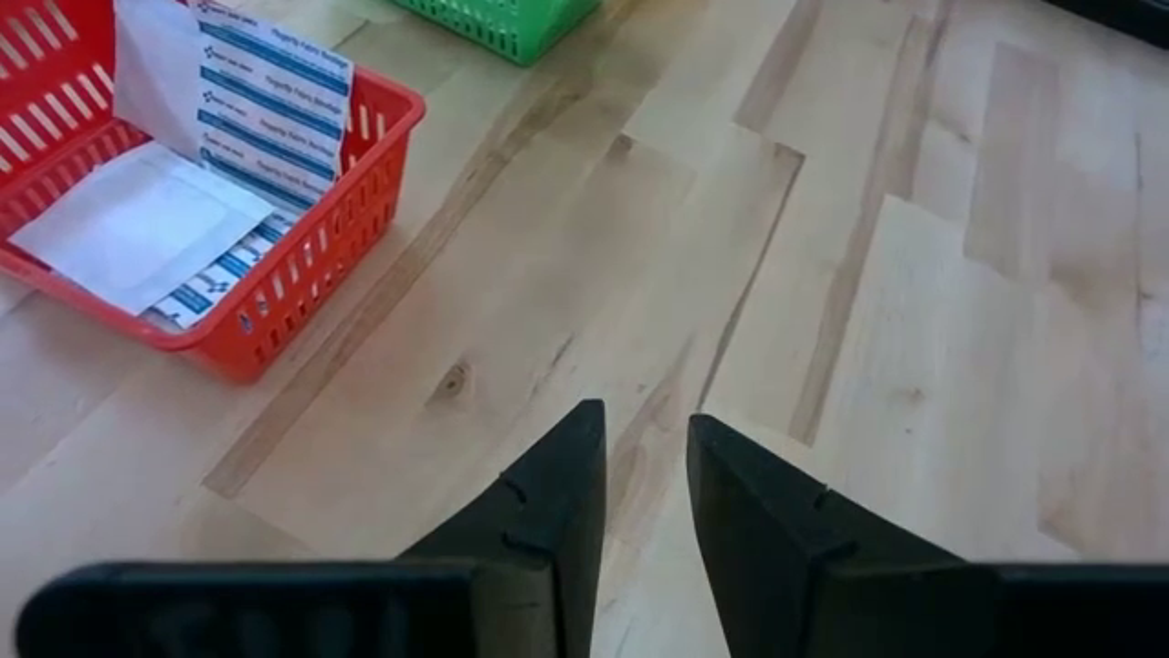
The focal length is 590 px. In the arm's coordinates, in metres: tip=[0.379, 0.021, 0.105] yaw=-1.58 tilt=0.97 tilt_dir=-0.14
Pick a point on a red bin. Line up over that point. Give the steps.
Red bin: pixel (300, 275)
Spot straight below the gripper: (563, 563)
Error right in the image ≈ -0.092 m
Error up in the image ≈ 0.073 m
Image right, in the arm's axes = (cos(yaw), sin(yaw)) = (cos(-1.58), sin(-1.58)) = (-0.009, -1.000)
Image up, in the arm's axes = (-sin(yaw), cos(yaw)) = (1.000, -0.009)
Move = error right · image right + error up · image up = -0.092 · (-0.009, -1.000) + 0.073 · (1.000, -0.009) = (0.074, 0.091) m
New position = tip + move = (0.379, 0.021) + (0.074, 0.091) = (0.453, 0.112) m
Distance to move = √(0.074² + 0.091²) = 0.117 m
Already lined up (within 0.02 m)? 0.117 ≥ 0.02, so no
